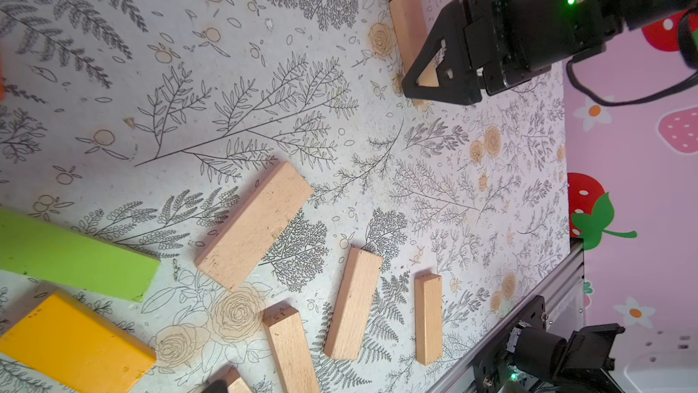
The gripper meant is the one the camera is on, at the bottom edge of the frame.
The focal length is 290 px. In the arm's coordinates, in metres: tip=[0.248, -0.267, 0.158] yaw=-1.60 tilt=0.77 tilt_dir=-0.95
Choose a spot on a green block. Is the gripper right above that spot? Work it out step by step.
Green block: pixel (92, 261)
Where the gripper would land: (243, 294)
Gap right in the image ~ -0.079 m
Gap up in the image ~ 0.031 m
Image right, in the arm's axes = (cos(yaw), sin(yaw)) = (cos(-1.60), sin(-1.60)) = (-0.029, -1.000)
Image up, in the arm's axes = (-sin(yaw), cos(yaw)) = (1.000, -0.029)
Move = gap right * image right + gap up * image up = -0.079 * (-0.029, -1.000) + 0.031 * (1.000, -0.029) = (0.033, 0.078) m
New position = tip + move = (0.248, -0.267) + (0.033, 0.078) = (0.281, -0.189) m
Distance to move = sqrt(0.033**2 + 0.078**2) = 0.085 m
Lined up (within 0.02 m)? 0.085 >= 0.02, so no
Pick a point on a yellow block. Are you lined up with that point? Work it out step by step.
Yellow block: pixel (66, 341)
Where the gripper would land: (243, 294)
Gap right in the image ~ -0.090 m
Gap up in the image ~ -0.006 m
Image right, in the arm's axes = (cos(yaw), sin(yaw)) = (cos(-1.60), sin(-1.60)) = (-0.029, -1.000)
Image up, in the arm's axes = (-sin(yaw), cos(yaw)) = (1.000, -0.029)
Move = gap right * image right + gap up * image up = -0.090 * (-0.029, -1.000) + (-0.006) * (1.000, -0.029) = (-0.003, 0.090) m
New position = tip + move = (0.248, -0.267) + (-0.003, 0.090) = (0.245, -0.177) m
Distance to move = sqrt((-0.003)**2 + 0.090**2) = 0.090 m
Lined up (within 0.02 m)? 0.090 >= 0.02, so no
